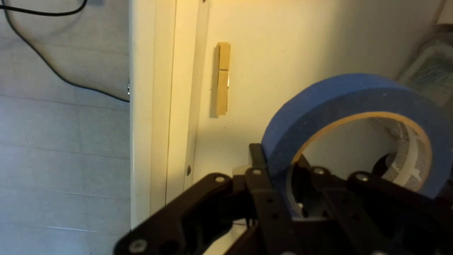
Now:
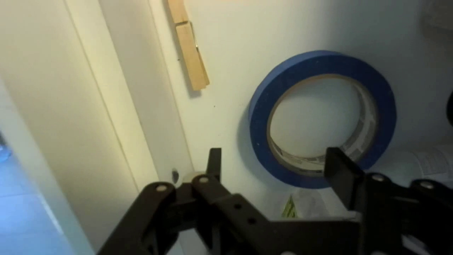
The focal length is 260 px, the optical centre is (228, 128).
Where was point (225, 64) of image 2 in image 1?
[242, 102]
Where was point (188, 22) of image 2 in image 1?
[228, 70]
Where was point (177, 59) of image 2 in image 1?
[211, 89]
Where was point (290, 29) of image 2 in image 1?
[291, 94]
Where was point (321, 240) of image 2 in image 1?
on the gripper
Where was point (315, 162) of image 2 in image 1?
hidden
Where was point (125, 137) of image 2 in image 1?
[174, 139]
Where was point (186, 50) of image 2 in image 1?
[220, 86]
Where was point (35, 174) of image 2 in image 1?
[139, 154]
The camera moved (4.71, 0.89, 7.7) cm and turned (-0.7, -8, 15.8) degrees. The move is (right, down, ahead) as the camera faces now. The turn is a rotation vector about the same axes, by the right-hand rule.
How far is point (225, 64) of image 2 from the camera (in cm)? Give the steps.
Same point in image 1: (242, 102)
Lens distortion: small
Without the rotation = (242, 102) rotated by (0.7, 8, -15.8) degrees = (270, 90)
Shift in x = 270 - 225 = 45 px
Pixels from centre = 270 - 228 = 42 px
Depth = (focal length × move right - pixels from centre × move ahead) / shift = (260 × 4.71 - 42 × 7.7) / 45 = (1224.6 - 323.4) / 45 = 901.2 / 45 = 20.0 cm
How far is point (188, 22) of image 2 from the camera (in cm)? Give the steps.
Same point in image 1: (228, 70)
Lens distortion: small
Without the rotation = (228, 70) rotated by (0.7, 8, -15.8) degrees = (248, 64)
Shift in x = 248 - 188 = 60 px
Pixels from centre = 248 - 228 = 20 px
Depth = (focal length × move right - pixels from centre × move ahead) / shift = (260 × 4.71 - 20 × 7.7) / 60 = (1224.6 - 154) / 60 = 1070.6 / 60 = 17.8 cm
